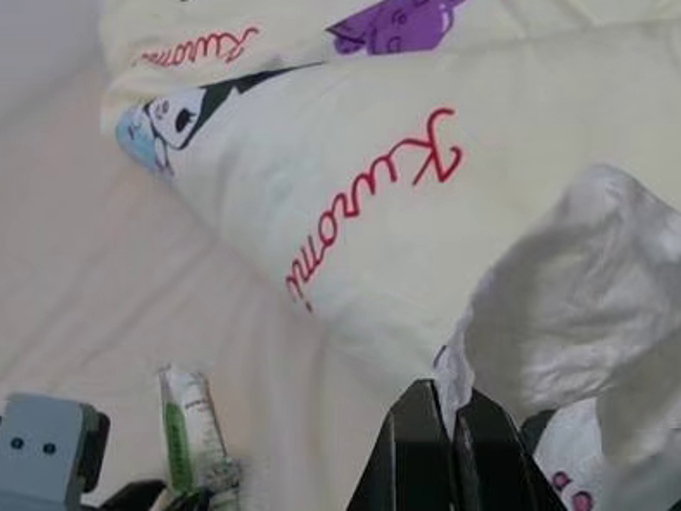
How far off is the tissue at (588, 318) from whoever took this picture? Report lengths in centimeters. 11.0 centimeters
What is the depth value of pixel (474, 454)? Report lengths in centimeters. 7.9 centimeters
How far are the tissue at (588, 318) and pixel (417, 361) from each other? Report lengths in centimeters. 23.3 centimeters
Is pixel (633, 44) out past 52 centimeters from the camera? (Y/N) N
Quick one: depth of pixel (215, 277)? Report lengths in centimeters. 58.4 centimeters
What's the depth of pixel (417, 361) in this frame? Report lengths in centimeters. 33.9 centimeters
